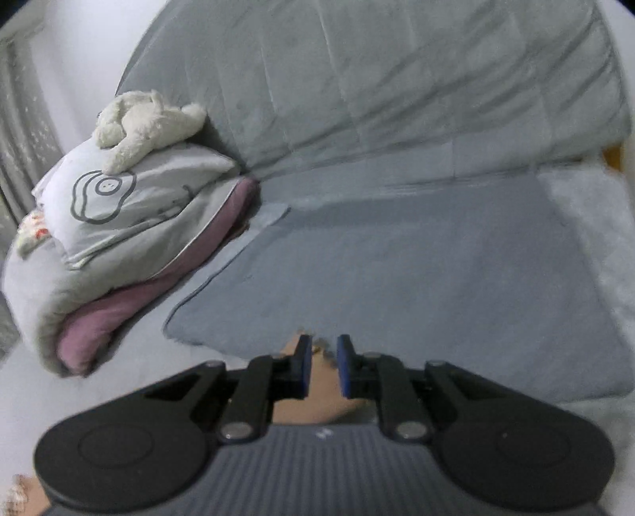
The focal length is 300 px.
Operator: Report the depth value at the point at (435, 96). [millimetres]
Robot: Roughly 314 millimetres
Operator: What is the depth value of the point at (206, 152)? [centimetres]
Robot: Roughly 54.2 centimetres
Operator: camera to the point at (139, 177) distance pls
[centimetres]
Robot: Roughly 43.7 centimetres
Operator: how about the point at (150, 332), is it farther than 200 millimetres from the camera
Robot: Yes
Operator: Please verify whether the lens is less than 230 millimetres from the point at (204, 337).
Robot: No
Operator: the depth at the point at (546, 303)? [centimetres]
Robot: Roughly 18.1 centimetres
